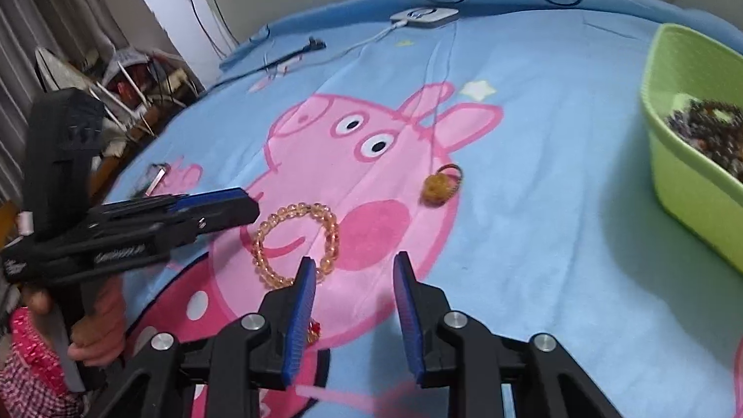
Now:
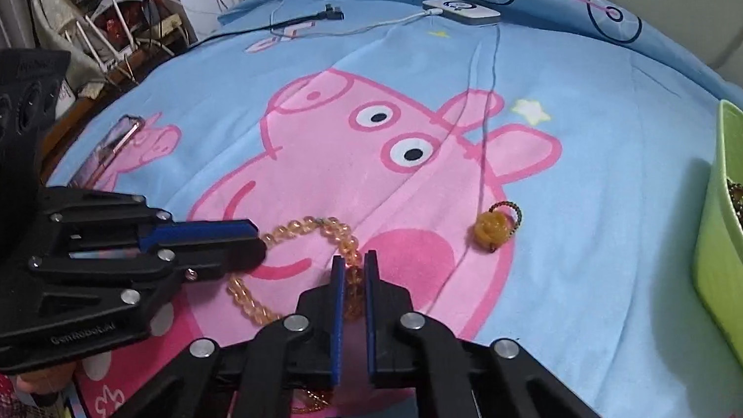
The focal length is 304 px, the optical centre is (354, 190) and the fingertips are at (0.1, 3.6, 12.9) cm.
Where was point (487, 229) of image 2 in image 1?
[431, 188]
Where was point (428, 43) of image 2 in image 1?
[396, 53]
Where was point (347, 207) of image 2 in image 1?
[328, 196]
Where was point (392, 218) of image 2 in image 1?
[362, 195]
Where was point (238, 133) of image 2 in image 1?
[246, 159]
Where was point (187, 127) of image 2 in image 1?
[207, 164]
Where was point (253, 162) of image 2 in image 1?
[261, 178]
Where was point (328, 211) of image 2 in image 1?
[315, 200]
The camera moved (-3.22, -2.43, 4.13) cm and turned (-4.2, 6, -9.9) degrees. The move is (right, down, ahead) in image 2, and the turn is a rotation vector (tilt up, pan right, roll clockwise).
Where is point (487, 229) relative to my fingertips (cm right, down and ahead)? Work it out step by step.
Same point in image 1: (431, 188)
Lens distortion: small
Corrected for the turn = (431, 188) rotated by (4.2, -6, 9.9) degrees = (399, 176)
Parallax in x = 399 - 487 = -88 px
Pixels from centre = 399 - 354 = 45 px
Depth = (focal length * move right - pixels from centre * move ahead) / parallax = (304 * (-3.22) - 45 * 4.13) / (-88) = (-978.88 - 185.85) / (-88) = -1164.73 / (-88) = 13.2 cm
Right of the camera ~ 6.2 cm
Down from the camera ~ 1.9 cm
Offset = (right, down, depth) - fingertips = (6.2, 1.9, 13.2) - (0.1, 3.6, 12.9) = (6.1, -1.7, 0.3) cm
Between the fingers? no
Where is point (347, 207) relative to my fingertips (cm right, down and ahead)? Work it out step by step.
Same point in image 1: (328, 196)
Lens distortion: small
Corrected for the turn = (328, 196) rotated by (4.2, -6, 9.9) degrees = (297, 166)
Parallax in x = 297 - 347 = -50 px
Pixels from centre = 297 - 354 = -57 px
Depth = (focal length * move right - pixels from centre * move ahead) / parallax = (304 * (-3.22) - (-57) * 4.13) / (-50) = (-978.88 - (-235.41)) / (-50) = -743.47 / (-50) = 14.9 cm
Right of the camera = (x - centre x) * depth / focal length = (347 - 354) * 14.9 / 304 = -0.3 cm
Down from the camera = (y - centre y) * depth / focal length = (207 - 190) * 14.9 / 304 = 0.8 cm
Offset = (right, down, depth) - fingertips = (-0.3, 0.8, 14.9) - (0.1, 3.6, 12.9) = (-0.4, -2.8, 2.0) cm
Between the fingers? no
